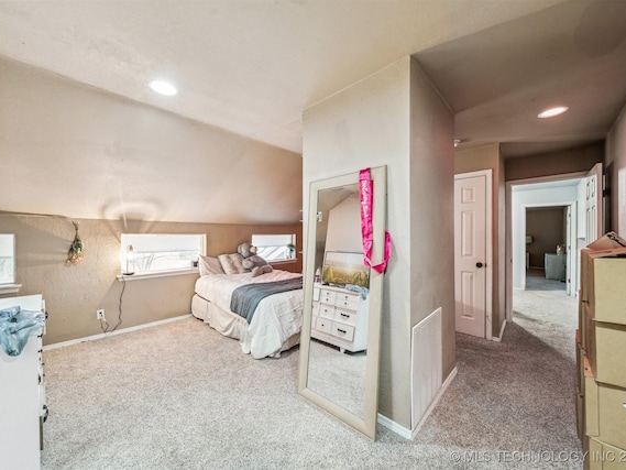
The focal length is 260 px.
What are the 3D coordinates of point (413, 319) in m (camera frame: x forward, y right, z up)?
(1.79, 0.65, -0.56)

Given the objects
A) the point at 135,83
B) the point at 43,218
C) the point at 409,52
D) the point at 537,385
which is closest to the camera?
the point at 409,52

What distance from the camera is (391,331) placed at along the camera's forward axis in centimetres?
182

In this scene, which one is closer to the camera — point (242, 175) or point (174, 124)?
point (174, 124)

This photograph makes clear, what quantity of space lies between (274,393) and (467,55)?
2842 millimetres

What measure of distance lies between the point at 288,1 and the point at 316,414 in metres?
2.58

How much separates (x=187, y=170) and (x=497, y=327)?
4434 millimetres

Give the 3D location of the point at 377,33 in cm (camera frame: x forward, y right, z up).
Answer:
(153, 36, 115)

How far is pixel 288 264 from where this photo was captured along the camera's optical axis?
5798mm

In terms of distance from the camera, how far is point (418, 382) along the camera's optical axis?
71.4 inches

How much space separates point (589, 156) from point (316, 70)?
376 centimetres

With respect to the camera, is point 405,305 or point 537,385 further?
point 537,385

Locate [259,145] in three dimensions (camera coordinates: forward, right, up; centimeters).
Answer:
(353, -74, 120)

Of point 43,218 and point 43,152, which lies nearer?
point 43,152

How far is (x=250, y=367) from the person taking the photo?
266 centimetres

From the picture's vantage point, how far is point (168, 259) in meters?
4.22

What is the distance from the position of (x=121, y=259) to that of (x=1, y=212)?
1275 millimetres

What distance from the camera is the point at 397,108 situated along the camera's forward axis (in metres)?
1.78

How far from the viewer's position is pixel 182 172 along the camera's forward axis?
3.32 m

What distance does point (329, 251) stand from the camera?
6.99 ft

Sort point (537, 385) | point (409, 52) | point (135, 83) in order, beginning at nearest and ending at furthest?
point (409, 52)
point (135, 83)
point (537, 385)

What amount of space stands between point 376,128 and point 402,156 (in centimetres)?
30

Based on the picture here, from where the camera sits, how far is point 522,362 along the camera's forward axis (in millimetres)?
2824
